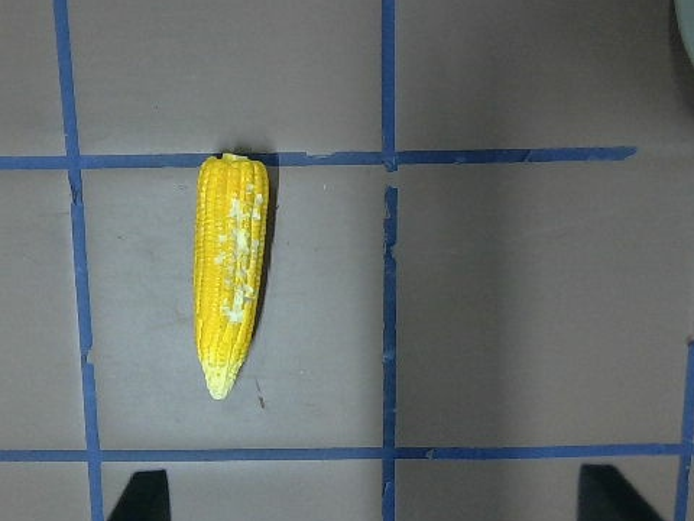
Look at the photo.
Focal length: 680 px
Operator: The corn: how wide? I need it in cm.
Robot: Roughly 4.9 centimeters.
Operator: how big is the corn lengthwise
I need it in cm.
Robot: I'd say 18.2 centimeters.
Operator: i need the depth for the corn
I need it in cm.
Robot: Around 47.3 centimeters.
